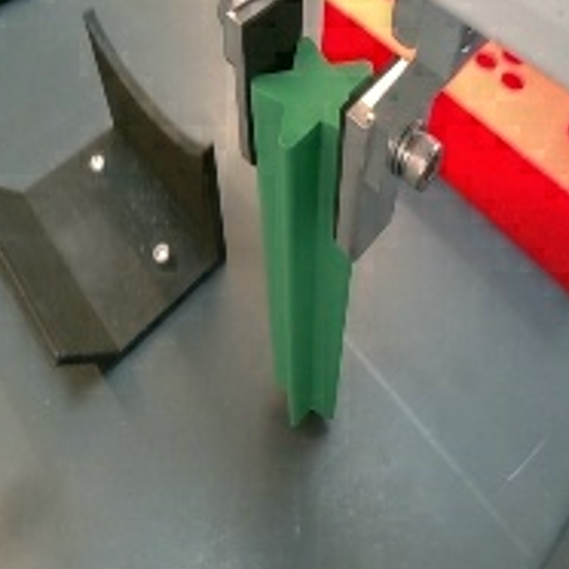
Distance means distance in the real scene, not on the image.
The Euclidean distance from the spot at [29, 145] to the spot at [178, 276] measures 0.150 m.
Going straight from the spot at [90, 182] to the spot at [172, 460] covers 0.156 m.
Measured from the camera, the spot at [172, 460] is 0.251 m away.
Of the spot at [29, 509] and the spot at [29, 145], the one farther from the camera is the spot at [29, 145].
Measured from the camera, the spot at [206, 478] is 0.247 m away.
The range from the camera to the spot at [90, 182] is 0.319 m.
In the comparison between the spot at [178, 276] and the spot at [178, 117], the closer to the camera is the spot at [178, 276].
